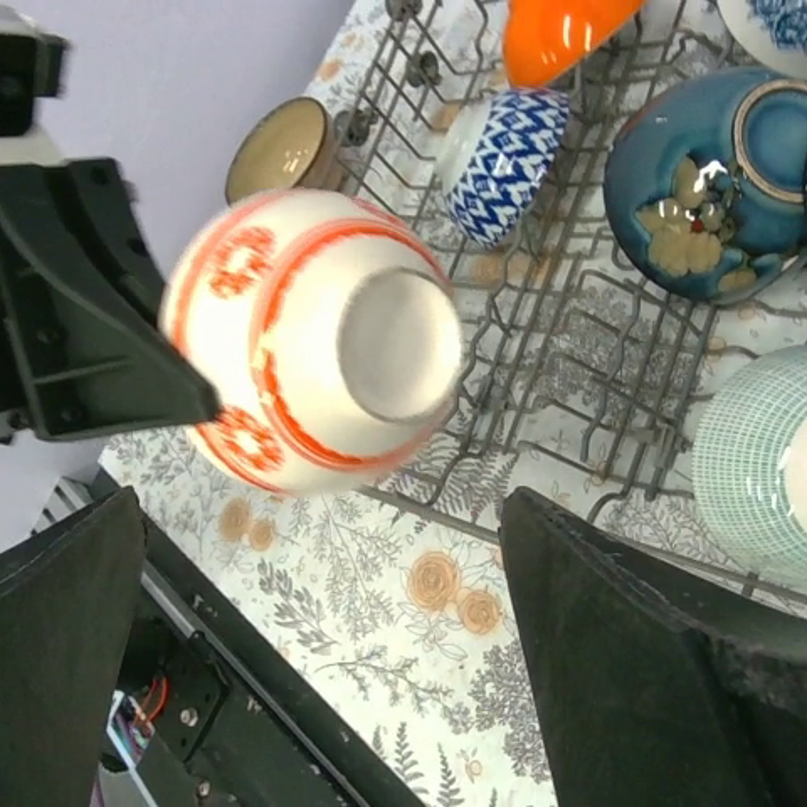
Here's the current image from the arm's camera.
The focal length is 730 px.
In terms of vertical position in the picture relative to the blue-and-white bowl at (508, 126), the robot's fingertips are further down.
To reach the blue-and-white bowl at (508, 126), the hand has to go right.
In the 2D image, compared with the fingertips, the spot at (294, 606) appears lower.
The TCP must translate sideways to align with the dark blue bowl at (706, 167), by 18.3 cm right.
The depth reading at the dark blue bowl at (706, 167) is 34.4 cm.
